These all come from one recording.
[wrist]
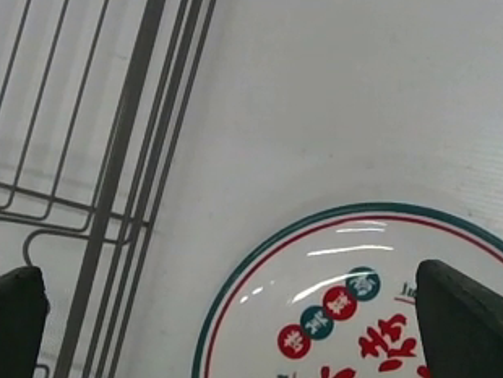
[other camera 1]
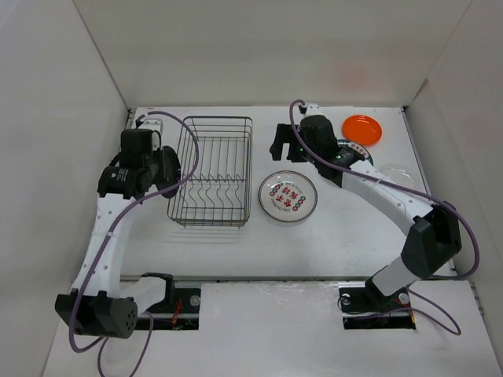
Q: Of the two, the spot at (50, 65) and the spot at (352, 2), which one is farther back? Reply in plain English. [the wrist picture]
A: As for the spot at (50, 65) and the spot at (352, 2), the farther away is the spot at (50, 65).
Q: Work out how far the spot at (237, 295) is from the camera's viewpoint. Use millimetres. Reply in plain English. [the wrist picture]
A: The spot at (237, 295) has a depth from the camera of 350 mm.
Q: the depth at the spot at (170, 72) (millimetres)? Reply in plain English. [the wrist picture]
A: The distance between the lens and the spot at (170, 72) is 399 mm.
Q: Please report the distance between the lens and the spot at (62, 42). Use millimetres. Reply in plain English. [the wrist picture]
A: The spot at (62, 42) lies at roughly 430 mm from the camera.
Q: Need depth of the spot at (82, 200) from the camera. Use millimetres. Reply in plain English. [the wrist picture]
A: The spot at (82, 200) has a depth from the camera of 407 mm.
